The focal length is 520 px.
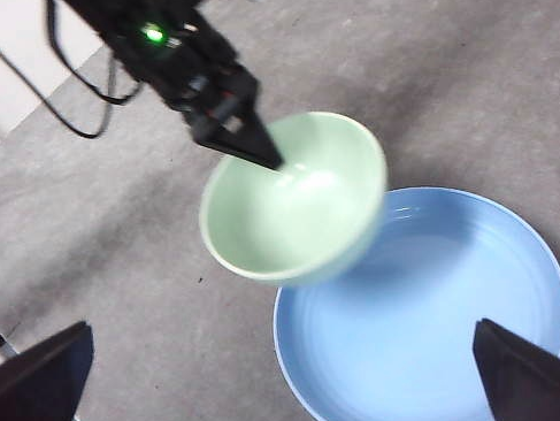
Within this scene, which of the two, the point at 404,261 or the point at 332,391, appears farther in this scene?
the point at 404,261

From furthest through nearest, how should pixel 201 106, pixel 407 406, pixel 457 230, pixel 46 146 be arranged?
pixel 46 146, pixel 457 230, pixel 201 106, pixel 407 406

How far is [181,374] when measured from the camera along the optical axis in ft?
1.38

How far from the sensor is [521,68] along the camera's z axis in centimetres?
47.7

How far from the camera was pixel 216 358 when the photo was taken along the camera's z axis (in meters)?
0.42

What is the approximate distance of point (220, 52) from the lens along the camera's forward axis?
359mm

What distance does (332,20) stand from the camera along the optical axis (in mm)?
638

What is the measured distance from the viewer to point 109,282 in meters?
0.51

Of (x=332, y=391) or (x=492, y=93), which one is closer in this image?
(x=332, y=391)

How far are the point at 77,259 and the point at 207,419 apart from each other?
0.25 metres

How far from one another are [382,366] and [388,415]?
0.109 ft

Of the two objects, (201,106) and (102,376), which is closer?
(201,106)

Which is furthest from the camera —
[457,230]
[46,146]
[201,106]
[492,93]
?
[46,146]

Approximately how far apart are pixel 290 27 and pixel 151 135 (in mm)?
224

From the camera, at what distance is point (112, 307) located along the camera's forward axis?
19.40 inches

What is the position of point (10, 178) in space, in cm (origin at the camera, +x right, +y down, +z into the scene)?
(-35.9, -4.2, 69.7)

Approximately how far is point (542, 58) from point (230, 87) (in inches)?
11.80

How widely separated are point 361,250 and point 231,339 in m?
0.14

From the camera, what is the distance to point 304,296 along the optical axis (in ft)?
1.32

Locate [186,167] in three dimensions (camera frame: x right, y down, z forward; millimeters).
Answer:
(-103, -48, 576)

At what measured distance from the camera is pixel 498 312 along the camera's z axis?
0.35m

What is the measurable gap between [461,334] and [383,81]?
0.29m

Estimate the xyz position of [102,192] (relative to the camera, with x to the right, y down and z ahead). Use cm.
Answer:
(-20.6, -2.1, 60.5)
